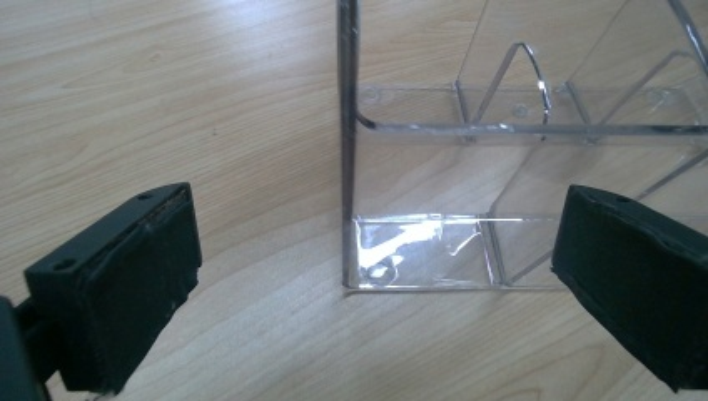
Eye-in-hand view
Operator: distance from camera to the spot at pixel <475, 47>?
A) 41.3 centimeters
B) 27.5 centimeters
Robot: B
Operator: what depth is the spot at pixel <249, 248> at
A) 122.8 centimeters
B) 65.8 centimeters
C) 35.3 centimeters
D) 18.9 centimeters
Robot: D
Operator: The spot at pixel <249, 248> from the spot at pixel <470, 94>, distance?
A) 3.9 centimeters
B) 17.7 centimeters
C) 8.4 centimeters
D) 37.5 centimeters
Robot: B
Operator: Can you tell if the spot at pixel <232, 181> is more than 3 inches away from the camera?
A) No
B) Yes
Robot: B
